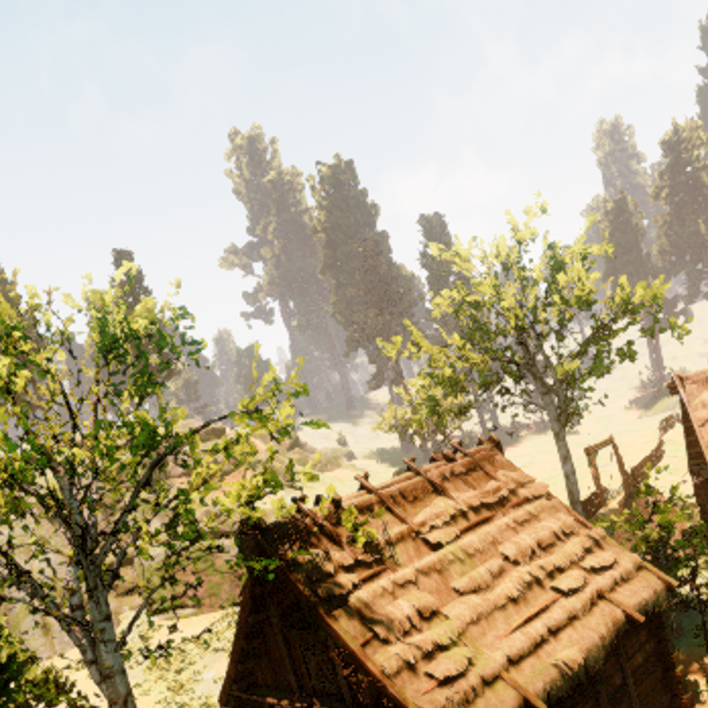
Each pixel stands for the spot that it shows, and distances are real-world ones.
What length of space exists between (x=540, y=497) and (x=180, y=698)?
1907cm

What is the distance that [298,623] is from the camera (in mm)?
13945

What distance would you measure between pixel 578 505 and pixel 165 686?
2148 centimetres

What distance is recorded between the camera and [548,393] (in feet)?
105

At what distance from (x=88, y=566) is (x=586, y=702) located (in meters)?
11.2

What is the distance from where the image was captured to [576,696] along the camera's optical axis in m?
12.7

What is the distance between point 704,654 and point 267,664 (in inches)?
514

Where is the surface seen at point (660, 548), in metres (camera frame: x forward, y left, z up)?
(19.96, -10.11, -6.45)

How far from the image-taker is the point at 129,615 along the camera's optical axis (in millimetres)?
36575

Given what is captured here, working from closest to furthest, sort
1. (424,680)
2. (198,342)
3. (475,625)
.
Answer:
(424,680), (475,625), (198,342)

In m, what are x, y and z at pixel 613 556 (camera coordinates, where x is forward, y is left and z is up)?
(15.32, -6.55, -5.14)

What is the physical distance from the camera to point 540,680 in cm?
1168

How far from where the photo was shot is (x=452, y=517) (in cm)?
1562

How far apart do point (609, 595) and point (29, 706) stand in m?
18.5

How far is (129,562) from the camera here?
39579mm

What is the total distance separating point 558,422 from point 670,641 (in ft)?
57.1

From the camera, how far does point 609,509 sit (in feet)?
118

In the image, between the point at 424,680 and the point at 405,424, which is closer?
the point at 424,680

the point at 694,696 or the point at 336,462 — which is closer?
the point at 694,696

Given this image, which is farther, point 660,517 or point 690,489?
point 690,489

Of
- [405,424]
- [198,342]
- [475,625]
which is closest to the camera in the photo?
[475,625]

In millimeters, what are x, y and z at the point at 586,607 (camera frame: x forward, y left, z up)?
(13714, -5327, -5811)

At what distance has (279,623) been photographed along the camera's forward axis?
47.3 feet
